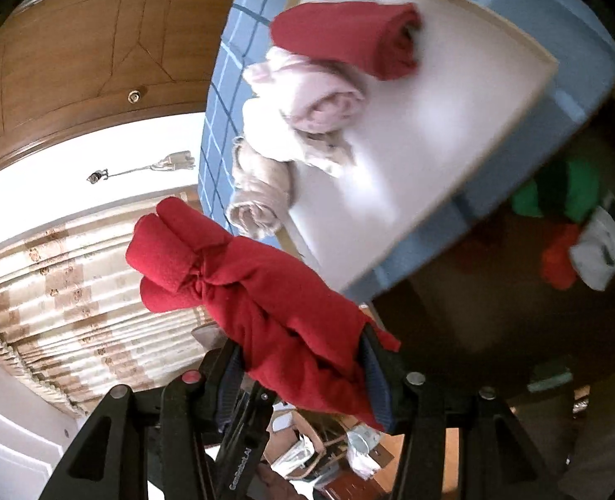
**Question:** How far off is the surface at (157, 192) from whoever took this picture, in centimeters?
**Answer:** 117 cm, roughly.

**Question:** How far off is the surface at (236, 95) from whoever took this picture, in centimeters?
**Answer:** 37 cm, roughly.

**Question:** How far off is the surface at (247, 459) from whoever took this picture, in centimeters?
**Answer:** 12 cm, roughly.

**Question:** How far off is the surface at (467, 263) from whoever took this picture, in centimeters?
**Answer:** 28 cm, roughly.

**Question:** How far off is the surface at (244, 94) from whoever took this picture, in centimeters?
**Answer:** 35 cm, roughly.

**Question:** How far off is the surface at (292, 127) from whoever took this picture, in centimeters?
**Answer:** 20 cm, roughly.

